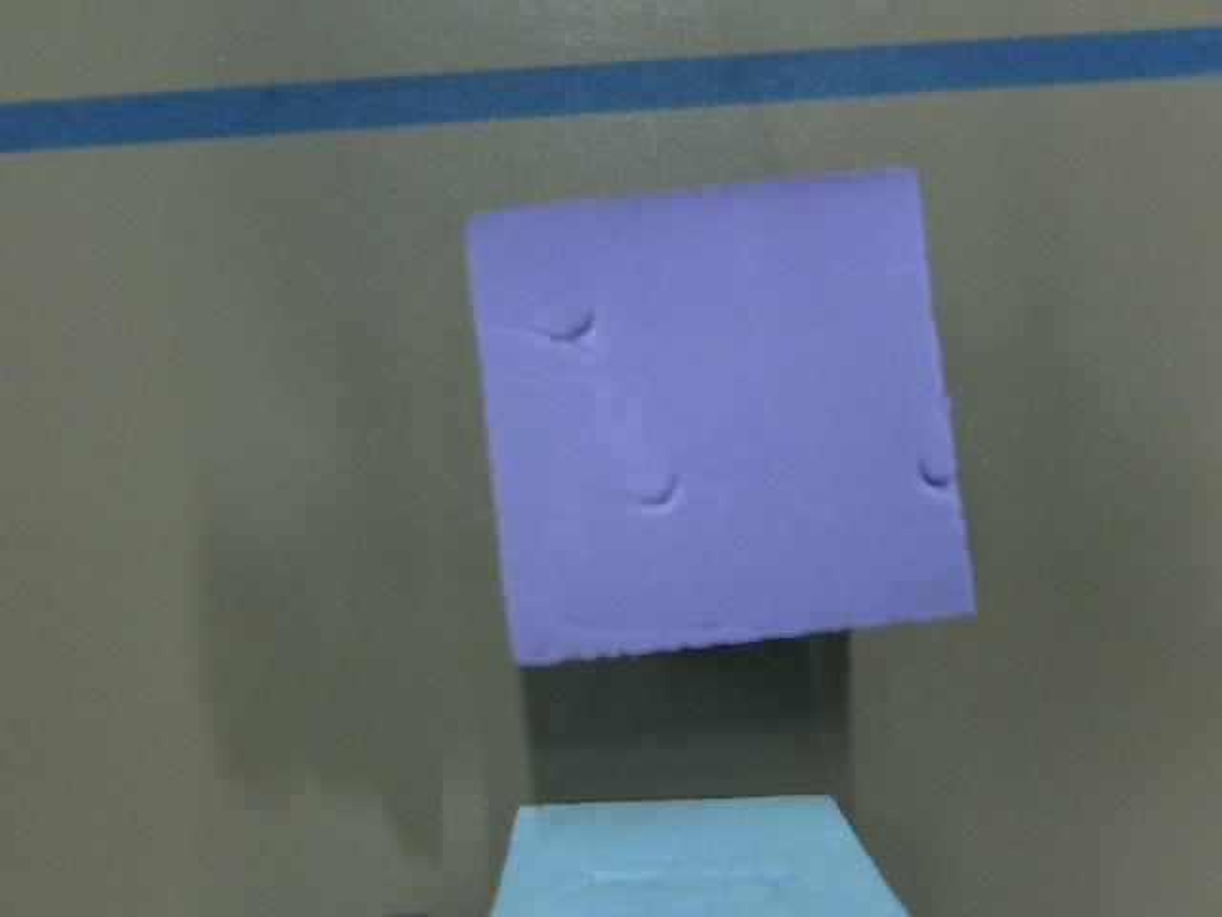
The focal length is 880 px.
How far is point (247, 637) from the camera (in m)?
0.176
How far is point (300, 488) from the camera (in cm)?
17.6
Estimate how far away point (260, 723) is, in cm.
17.5
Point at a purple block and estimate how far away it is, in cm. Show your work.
Location: (718, 405)
Edges: (491, 440), (945, 391)
Apparent span = sqrt((945 - 491)^2 + (440 - 391)^2) = 457 px
Physical span: about 6.0 cm
Depth = focal length * physical span / apparent span = 880 * 6.0 / 457 = 11.6 cm
